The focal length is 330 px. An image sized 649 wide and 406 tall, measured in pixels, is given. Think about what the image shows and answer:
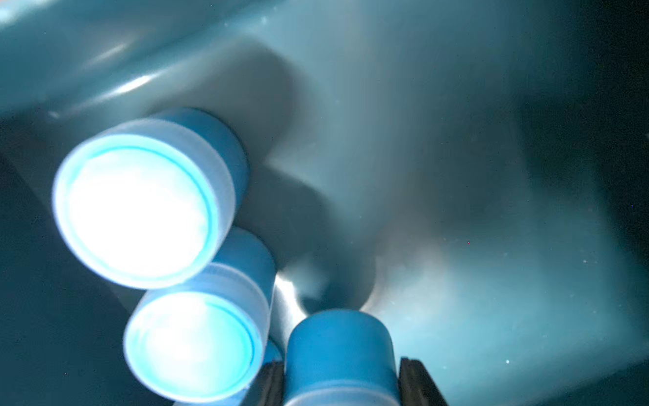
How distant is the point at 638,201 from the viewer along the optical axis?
0.115m

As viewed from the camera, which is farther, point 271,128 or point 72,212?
point 271,128

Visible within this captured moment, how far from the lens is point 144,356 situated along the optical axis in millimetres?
86

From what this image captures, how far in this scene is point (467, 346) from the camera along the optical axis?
0.135 meters

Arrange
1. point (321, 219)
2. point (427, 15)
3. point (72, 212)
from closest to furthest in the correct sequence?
point (72, 212) → point (427, 15) → point (321, 219)

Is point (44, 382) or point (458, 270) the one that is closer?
point (44, 382)

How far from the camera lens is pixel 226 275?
90 mm

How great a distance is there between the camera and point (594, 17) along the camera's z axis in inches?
3.72

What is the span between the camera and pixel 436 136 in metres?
0.106

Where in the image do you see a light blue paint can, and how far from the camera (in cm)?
(340, 394), 7.7 cm

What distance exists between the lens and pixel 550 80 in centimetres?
10.0

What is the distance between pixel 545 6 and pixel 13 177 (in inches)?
6.43

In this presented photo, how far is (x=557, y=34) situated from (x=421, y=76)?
0.044m

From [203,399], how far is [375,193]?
74 millimetres

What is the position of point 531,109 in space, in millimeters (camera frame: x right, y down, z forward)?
(69, -29, 103)

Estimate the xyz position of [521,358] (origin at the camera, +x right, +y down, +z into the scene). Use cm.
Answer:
(8.6, 6.3, 13.8)

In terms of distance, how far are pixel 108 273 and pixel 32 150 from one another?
54mm

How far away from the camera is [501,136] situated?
10.6 cm
